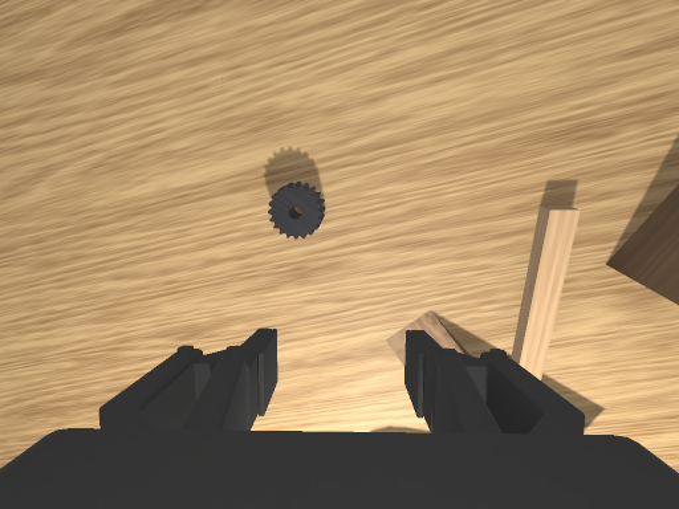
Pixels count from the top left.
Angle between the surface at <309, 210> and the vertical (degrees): 89
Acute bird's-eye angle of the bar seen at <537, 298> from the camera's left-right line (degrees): 89
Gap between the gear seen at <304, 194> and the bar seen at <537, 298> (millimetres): 149
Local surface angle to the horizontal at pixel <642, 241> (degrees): 90
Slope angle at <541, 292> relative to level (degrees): 1
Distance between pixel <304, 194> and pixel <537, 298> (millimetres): 181
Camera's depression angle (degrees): 69
